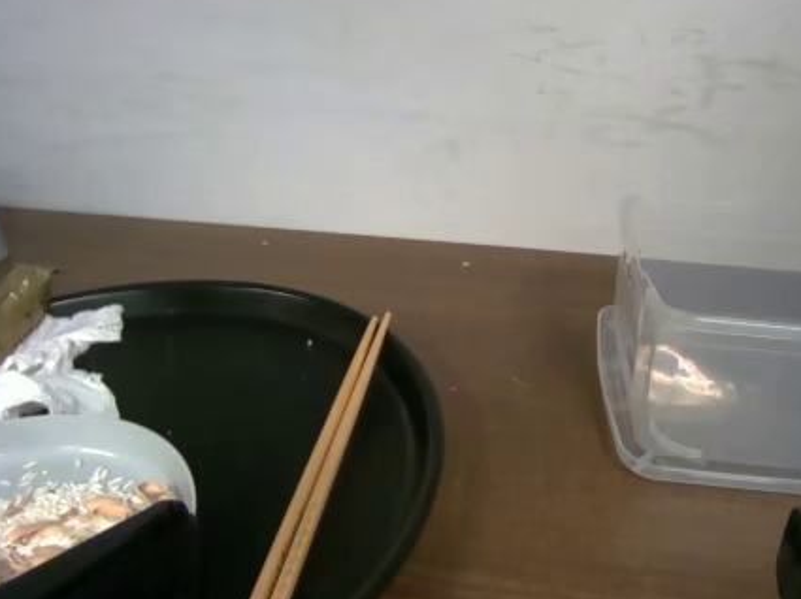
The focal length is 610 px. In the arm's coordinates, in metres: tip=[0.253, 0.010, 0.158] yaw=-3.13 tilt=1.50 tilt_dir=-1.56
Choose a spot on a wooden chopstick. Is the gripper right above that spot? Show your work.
Wooden chopstick: at (342, 405)
Where the gripper would land: below the image
Offset right in the image ≈ -0.078 m
Offset up in the image ≈ 0.220 m
Image right, in the arm's axes = (cos(yaw), sin(yaw)) = (cos(-3.13), sin(-3.13)) = (-1.000, -0.012)
Image up, in the arm's axes = (-sin(yaw), cos(yaw)) = (0.012, -1.000)
Move = offset right × image right + offset up × image up = -0.078 × (-1.000, -0.012) + 0.220 × (0.012, -1.000) = (0.081, -0.219) m
Goal = tip + move = (0.253, 0.010) + (0.081, -0.219) = (0.334, -0.209) m
Length of the move = √(0.081² + (-0.219)²) = 0.233 m
Lined up (within 0.02 m)? 0.233 ≥ 0.02, so no
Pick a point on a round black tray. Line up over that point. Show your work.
Round black tray: at (223, 368)
Where the gripper would land: below the image
Offset right in the image ≈ -0.173 m
Offset up in the image ≈ 0.277 m
Image right, in the arm's axes = (cos(yaw), sin(yaw)) = (cos(-3.13), sin(-3.13)) = (-1.000, -0.012)
Image up, in the arm's axes = (-sin(yaw), cos(yaw)) = (0.012, -1.000)
Move = offset right × image right + offset up × image up = -0.173 × (-1.000, -0.012) + 0.277 × (0.012, -1.000) = (0.176, -0.275) m
Goal = tip + move = (0.253, 0.010) + (0.176, -0.275) = (0.429, -0.265) m
Length of the move = √(0.176² + (-0.275)²) = 0.326 m
Already lined up (within 0.02 m)? 0.326 ≥ 0.02, so no
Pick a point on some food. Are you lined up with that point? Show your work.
Food: at (14, 532)
Where the gripper would land: below the image
Offset right in the image ≈ -0.210 m
Offset up in the image ≈ 0.125 m
Image right, in the arm's axes = (cos(yaw), sin(yaw)) = (cos(-3.13), sin(-3.13)) = (-1.000, -0.012)
Image up, in the arm's axes = (-sin(yaw), cos(yaw)) = (0.012, -1.000)
Move = offset right × image right + offset up × image up = -0.210 × (-1.000, -0.012) + 0.125 × (0.012, -1.000) = (0.211, -0.122) m
Goal = tip + move = (0.253, 0.010) + (0.211, -0.122) = (0.464, -0.112) m
Length of the move = √(0.211² + (-0.122)²) = 0.244 m
Lined up (within 0.02 m)? 0.244 ≥ 0.02, so no
